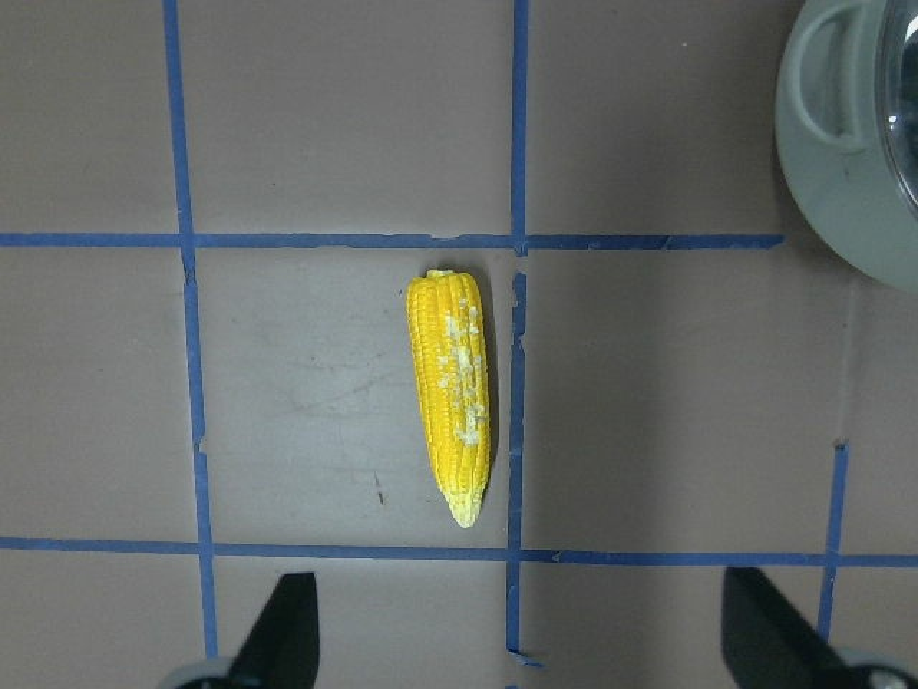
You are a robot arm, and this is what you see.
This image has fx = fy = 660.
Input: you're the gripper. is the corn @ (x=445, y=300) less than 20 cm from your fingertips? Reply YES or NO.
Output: NO
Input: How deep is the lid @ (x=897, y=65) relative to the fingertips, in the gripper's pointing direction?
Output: 0.190 m forward.
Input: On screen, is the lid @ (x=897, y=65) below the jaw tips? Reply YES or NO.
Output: NO.
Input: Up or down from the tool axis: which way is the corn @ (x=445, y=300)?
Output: Up.
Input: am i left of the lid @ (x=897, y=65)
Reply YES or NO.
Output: YES
